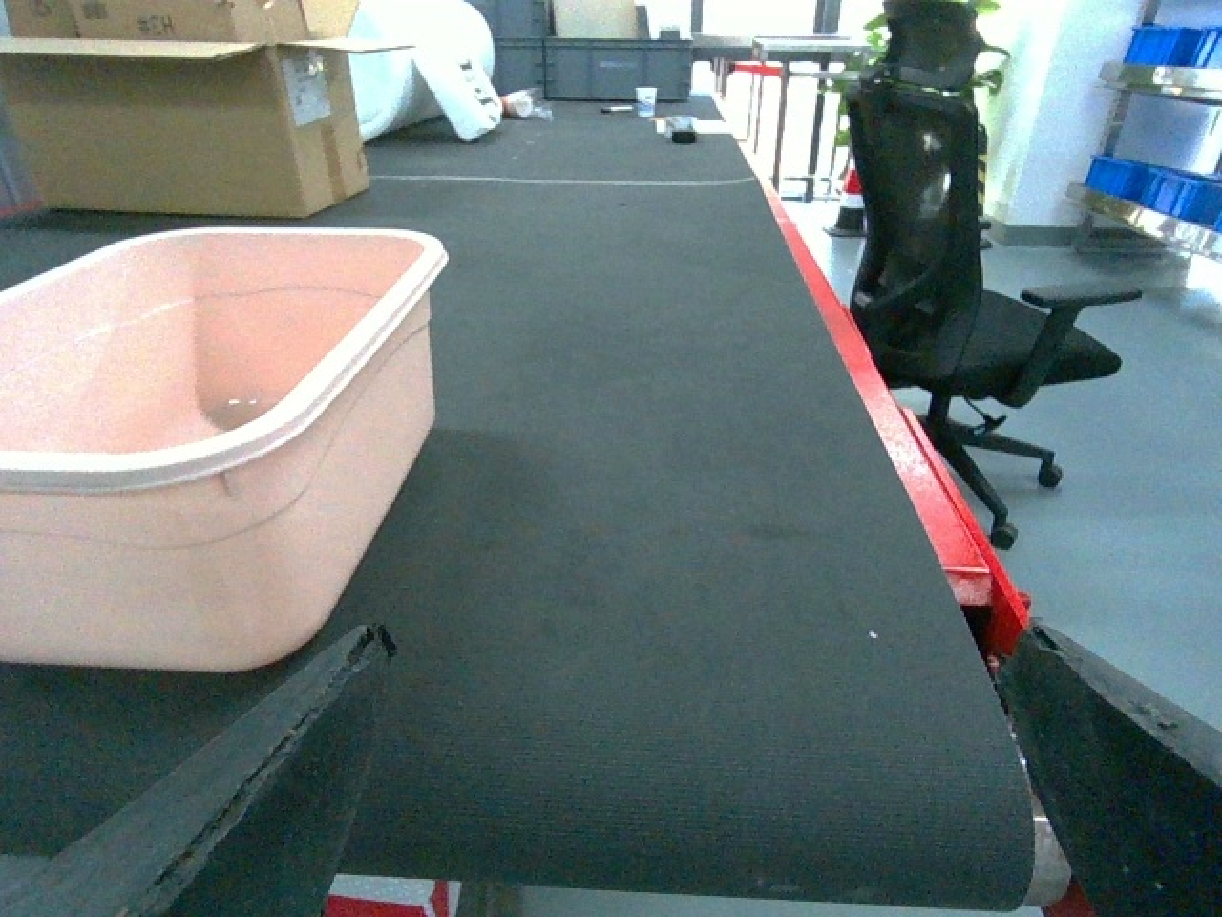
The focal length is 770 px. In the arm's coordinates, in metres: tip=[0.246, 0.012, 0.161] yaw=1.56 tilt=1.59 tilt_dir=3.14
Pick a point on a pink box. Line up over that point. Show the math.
Pink box: at (201, 449)
Where the gripper would land: below the image
Offset right in the image ≈ -0.169 m
Offset up in the image ≈ 0.172 m
Image right, in the arm's axes = (cos(yaw), sin(yaw)) = (cos(1.56), sin(1.56)) = (0.011, 1.000)
Image up, in the arm's axes = (-sin(yaw), cos(yaw)) = (-1.000, 0.011)
Move = offset right × image right + offset up × image up = -0.169 × (0.011, 1.000) + 0.172 × (-1.000, 0.011) = (-0.174, -0.167) m
Goal = tip + move = (0.246, 0.012) + (-0.174, -0.167) = (0.072, -0.155) m
Distance to move = √((-0.174)² + (-0.167)²) = 0.241 m
Lined up to begin with (within 0.02 m)? 0.241 ≥ 0.02, so no
